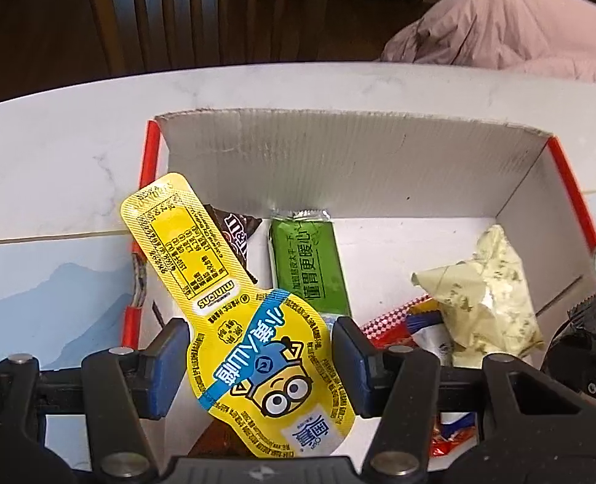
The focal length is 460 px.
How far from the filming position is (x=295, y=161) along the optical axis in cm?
30.8

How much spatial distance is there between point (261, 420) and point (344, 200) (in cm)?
22.3

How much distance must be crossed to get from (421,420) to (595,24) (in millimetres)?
825

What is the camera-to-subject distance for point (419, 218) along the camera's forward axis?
1.235 ft

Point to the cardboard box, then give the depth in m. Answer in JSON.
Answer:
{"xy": [352, 150], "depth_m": 0.304}

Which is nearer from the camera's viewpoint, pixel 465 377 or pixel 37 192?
pixel 465 377

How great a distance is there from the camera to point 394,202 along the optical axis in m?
0.36

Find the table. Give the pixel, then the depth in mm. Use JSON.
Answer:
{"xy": [57, 160], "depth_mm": 370}

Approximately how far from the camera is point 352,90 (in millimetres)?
452

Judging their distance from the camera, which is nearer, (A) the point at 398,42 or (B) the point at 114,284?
(B) the point at 114,284

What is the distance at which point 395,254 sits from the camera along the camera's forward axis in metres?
0.36

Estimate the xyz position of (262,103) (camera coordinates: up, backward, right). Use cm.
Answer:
(13.4, -43.0, -3.3)

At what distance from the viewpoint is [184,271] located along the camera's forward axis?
0.486 ft

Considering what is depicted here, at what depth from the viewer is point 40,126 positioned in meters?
0.39

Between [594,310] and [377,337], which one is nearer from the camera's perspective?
[594,310]

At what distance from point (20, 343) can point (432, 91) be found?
45.8 centimetres

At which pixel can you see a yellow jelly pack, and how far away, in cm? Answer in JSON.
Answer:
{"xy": [242, 332], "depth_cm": 15.2}

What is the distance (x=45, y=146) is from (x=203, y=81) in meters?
0.17

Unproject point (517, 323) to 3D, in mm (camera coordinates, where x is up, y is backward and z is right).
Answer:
(-44, -223, 117)

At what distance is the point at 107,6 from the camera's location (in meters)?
0.71
